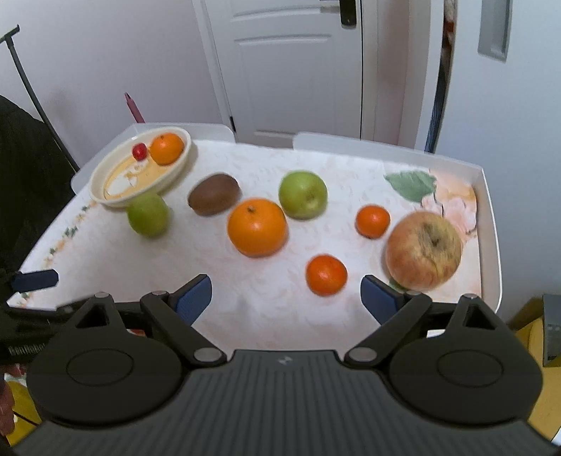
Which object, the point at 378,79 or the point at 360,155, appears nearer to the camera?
the point at 360,155

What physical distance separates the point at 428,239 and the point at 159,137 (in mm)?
404

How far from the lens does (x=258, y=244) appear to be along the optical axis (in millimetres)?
252

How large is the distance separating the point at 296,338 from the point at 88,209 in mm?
402

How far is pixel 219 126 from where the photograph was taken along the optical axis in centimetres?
40.1

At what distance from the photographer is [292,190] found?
27.4cm

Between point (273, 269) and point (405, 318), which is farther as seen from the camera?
point (273, 269)

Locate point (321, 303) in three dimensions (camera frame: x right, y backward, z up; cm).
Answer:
(3.7, -23.3, -6.9)

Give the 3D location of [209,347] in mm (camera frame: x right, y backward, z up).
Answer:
(-18, -62, -31)

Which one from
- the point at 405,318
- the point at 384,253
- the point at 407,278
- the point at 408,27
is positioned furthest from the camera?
the point at 408,27

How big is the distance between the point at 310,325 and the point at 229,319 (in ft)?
0.244

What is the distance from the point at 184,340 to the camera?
0.064 metres

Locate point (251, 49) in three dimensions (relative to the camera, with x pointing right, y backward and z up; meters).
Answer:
(-0.145, -1.064, 0.863)

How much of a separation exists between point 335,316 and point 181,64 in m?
1.309

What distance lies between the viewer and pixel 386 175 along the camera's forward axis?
0.322 metres

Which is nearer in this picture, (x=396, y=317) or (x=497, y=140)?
(x=396, y=317)

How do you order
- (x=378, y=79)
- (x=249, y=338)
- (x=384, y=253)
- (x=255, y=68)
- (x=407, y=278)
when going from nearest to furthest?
1. (x=407, y=278)
2. (x=249, y=338)
3. (x=384, y=253)
4. (x=378, y=79)
5. (x=255, y=68)

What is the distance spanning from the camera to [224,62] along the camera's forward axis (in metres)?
1.170

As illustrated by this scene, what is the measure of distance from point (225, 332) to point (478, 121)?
424mm

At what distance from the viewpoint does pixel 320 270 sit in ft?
0.739

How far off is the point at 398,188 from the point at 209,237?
0.241m

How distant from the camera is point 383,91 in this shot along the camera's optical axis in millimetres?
995

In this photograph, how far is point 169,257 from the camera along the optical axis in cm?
28.9
